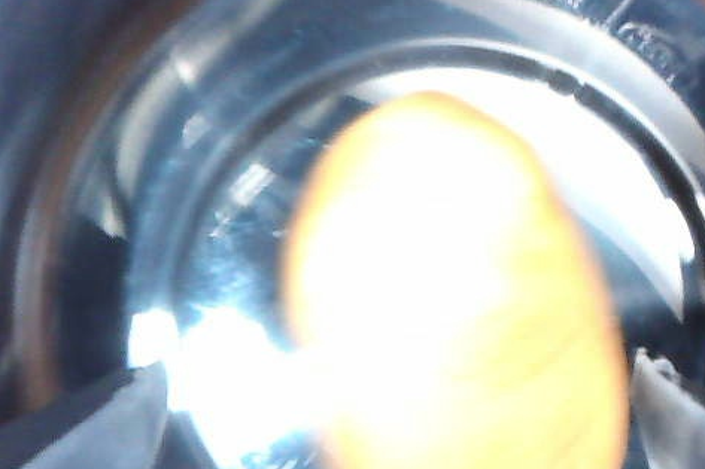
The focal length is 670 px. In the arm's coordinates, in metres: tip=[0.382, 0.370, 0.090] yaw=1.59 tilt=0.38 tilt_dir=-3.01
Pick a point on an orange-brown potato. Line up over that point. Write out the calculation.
Orange-brown potato: at (449, 334)
Where the gripper would land: (415, 371)
Error right in the picture ≈ 0.006 m
Error up in the picture ≈ 0.012 m
Picture right, in the arm's axes = (cos(yaw), sin(yaw)) = (cos(1.59), sin(1.59)) = (-0.019, 1.000)
Picture up, in the arm's axes = (-sin(yaw), cos(yaw)) = (-1.000, -0.019)
Move = error right × picture right + error up × picture up = 0.006 × (-0.019, 1.000) + 0.012 × (-1.000, -0.019) = (-0.012, 0.006) m
New position = tip + move = (0.382, 0.370) + (-0.012, 0.006) = (0.370, 0.376) m
Length of the move = √((-0.012)² + 0.006²) = 0.013 m
Lined up before moving (within 0.02 m)? 0.013 < 0.02, so yes
